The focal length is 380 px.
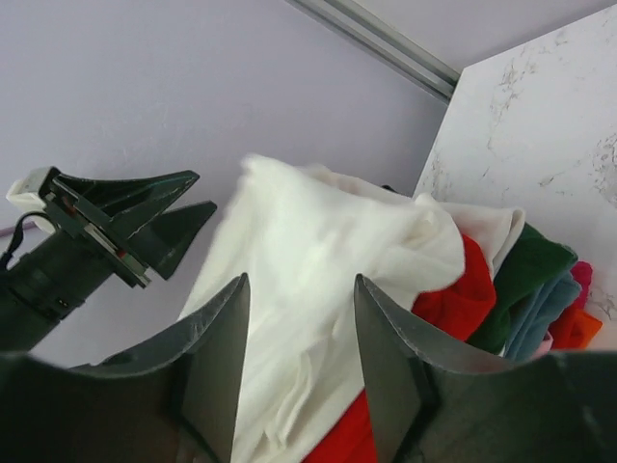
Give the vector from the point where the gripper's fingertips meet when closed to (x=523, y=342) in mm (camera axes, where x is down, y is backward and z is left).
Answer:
(39, -53, -119)

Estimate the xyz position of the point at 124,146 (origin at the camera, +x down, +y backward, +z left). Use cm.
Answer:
(-9.6, -41.7, 20.3)

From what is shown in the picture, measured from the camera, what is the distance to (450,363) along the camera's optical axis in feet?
0.219

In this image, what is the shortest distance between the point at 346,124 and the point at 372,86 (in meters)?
0.064

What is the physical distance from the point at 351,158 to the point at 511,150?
20.3 cm

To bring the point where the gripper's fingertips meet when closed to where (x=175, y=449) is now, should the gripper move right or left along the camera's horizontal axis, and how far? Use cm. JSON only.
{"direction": "left", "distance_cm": 2.2}

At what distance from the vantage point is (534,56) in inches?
14.56

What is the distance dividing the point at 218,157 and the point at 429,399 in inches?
16.78

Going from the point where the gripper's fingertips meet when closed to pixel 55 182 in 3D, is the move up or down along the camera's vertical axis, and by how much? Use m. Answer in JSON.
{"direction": "up", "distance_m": 0.063}

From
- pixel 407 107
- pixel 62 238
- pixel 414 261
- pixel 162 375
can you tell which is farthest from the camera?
pixel 407 107

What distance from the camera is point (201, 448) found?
0.081 m

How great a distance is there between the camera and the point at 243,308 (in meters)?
0.129

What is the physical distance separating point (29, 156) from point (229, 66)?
237 millimetres

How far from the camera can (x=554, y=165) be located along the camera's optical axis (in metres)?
0.303

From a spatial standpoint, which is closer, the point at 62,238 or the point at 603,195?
the point at 603,195

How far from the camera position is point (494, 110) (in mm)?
395

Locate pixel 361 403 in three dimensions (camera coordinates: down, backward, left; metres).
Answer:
(0.079, -0.174, -0.025)

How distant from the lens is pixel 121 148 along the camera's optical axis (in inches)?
16.40

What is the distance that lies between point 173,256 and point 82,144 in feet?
0.597

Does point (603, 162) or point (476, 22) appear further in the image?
point (476, 22)

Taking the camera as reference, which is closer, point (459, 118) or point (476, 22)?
point (476, 22)

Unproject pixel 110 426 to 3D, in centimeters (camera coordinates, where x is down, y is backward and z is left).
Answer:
(2.6, -5.0, 2.7)

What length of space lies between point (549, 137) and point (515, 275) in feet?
0.647

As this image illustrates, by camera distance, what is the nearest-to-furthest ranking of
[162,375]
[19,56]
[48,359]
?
[162,375] → [19,56] → [48,359]

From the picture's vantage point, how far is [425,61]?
1.598 ft

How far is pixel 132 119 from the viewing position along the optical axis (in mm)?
416

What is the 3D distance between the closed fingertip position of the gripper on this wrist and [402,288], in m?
0.052
